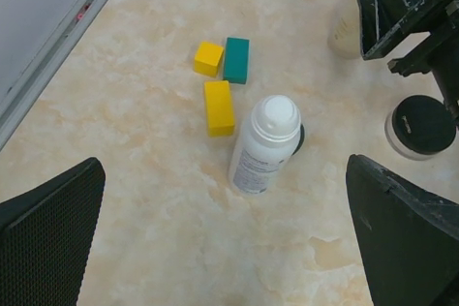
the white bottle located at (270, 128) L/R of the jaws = right
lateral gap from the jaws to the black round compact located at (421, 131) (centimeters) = right by 19
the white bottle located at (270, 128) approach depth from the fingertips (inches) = 3
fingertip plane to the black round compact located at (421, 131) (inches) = 7
